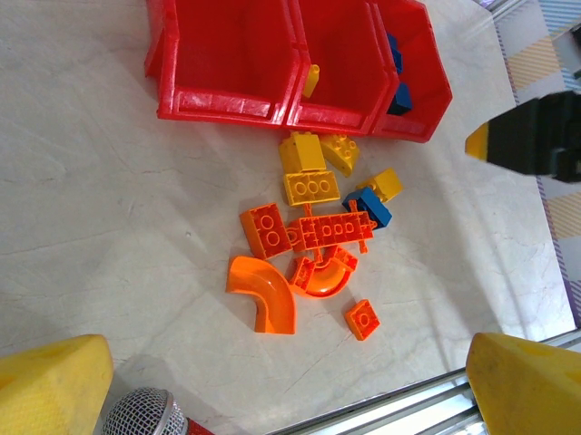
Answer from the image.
- Moving from the curved orange arch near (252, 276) to the blue brick near (368, 201), does the horizontal pixel coordinate increase?
- yes
- Moving a pointer leftward across the image, is the blue brick near (368, 201) reached after the curved orange arch?
- no
